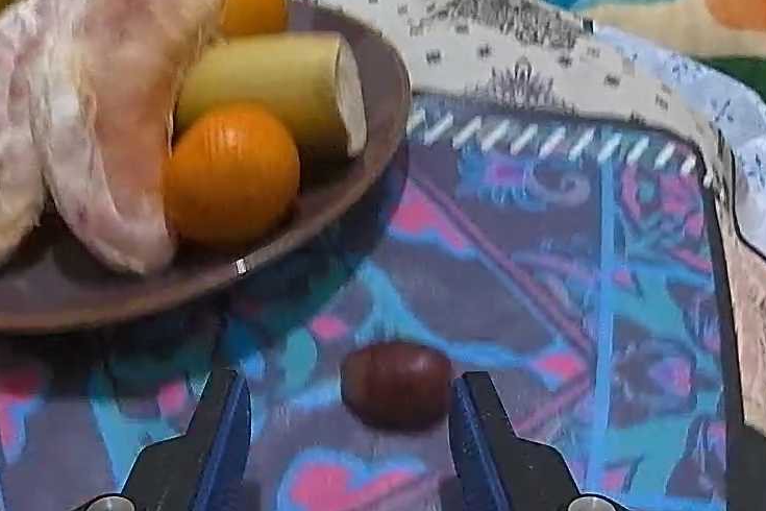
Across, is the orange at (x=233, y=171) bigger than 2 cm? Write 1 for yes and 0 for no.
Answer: 1
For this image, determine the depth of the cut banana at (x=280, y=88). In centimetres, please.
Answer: 17.3 cm
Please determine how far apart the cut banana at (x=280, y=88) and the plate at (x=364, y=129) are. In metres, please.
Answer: 0.033 m
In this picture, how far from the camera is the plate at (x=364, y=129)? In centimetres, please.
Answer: 19.5 cm
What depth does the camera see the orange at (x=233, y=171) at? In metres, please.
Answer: 0.154 m
